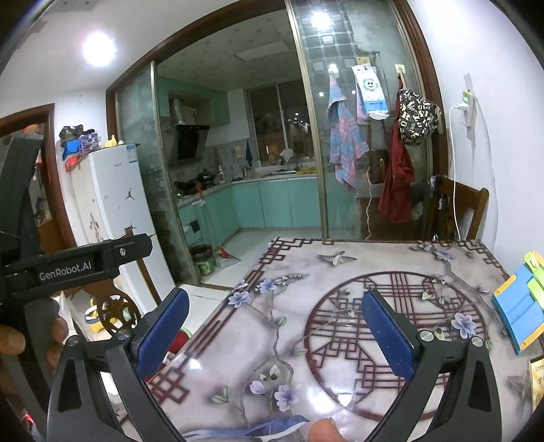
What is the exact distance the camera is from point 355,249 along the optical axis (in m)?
0.685

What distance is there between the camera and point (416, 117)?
27.49 inches

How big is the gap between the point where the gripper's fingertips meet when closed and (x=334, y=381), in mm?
278

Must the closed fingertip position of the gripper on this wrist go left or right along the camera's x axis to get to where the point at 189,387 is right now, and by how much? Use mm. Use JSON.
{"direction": "left", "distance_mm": 154}

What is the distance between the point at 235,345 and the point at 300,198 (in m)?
2.428

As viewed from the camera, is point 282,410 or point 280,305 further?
point 280,305

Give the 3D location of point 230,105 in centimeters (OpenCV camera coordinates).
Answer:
(-69.6, -203.2, 294.9)

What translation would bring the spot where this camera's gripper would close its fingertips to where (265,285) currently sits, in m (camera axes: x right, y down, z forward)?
(-0.020, 0.119, 0.442)

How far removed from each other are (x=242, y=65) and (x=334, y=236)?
2.260 metres

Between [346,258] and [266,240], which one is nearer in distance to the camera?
[346,258]

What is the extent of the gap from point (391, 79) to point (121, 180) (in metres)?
1.953

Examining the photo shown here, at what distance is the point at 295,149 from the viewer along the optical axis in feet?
9.836

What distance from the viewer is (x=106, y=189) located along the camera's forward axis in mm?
1169

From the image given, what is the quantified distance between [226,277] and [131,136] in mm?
1707

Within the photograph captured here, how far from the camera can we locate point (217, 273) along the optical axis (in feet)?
6.850

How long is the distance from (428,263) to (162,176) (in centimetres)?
183.9

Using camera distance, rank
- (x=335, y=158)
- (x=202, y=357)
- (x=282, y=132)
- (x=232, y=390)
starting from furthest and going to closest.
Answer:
(x=282, y=132) → (x=335, y=158) → (x=202, y=357) → (x=232, y=390)

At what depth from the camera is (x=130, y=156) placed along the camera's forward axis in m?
1.357

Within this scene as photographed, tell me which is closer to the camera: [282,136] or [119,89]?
[119,89]

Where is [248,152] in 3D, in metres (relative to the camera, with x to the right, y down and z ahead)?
(-0.387, -1.237, 3.179)

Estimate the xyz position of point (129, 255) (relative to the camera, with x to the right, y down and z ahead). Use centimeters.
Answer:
(-10.0, 1.8, 12.1)

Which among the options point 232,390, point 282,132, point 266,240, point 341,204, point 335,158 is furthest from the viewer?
point 282,132

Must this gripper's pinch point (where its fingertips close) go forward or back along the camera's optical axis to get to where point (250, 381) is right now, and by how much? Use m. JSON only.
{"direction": "forward", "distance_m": 0.166}

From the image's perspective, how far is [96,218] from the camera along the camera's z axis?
119.5cm

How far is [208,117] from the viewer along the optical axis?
8.913 feet

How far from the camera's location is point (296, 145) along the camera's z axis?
297.0 centimetres

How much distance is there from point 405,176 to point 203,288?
5.959 ft
